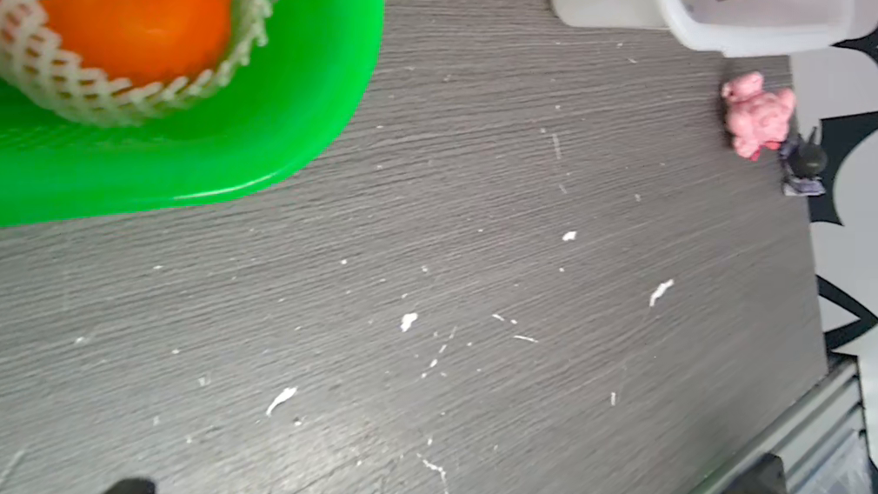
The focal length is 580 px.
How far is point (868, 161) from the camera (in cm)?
63.6
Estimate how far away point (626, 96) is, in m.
0.44
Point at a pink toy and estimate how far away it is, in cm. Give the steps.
Pixel: (754, 111)
Edge pixels: (726, 120), (793, 109)
Size in the image = √((793 − 726)² + (120 − 109)²) = 68 px
Physical size ≈ 6.0 cm
Depth = focal length × physical size / size in the image = 580 × 6.0 / 68 = 51.2 cm
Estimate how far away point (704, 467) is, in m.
0.48
